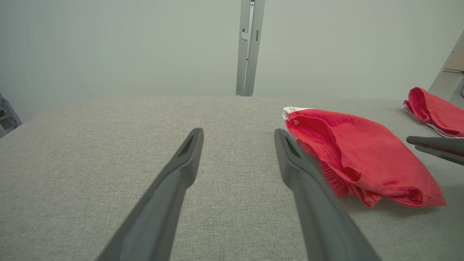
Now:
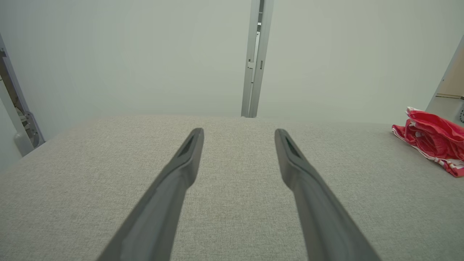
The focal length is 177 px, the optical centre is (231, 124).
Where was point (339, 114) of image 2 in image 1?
[341, 90]
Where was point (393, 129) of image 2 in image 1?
[405, 106]
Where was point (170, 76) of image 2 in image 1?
[153, 51]
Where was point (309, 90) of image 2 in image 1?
[310, 64]
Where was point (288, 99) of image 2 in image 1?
[286, 74]
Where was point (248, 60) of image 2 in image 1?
[242, 30]
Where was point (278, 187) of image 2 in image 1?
[279, 181]
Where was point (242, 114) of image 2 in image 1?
[237, 92]
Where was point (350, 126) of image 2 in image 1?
[357, 103]
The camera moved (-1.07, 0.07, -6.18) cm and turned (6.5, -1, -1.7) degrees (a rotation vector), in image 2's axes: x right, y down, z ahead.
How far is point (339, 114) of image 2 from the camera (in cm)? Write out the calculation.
In image 1: (341, 90)
Lens distortion: small
With the camera's turn undone = (341, 90) rotated by (-6.5, 1, 1.7) degrees = (344, 113)
Shift in x = 344 - 339 = 5 px, too small to triangulate
Depth by eye ≈ 89.0 cm
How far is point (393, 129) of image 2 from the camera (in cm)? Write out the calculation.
In image 1: (405, 106)
Lens distortion: too large to triangulate
Depth by eye ≈ 49.8 cm
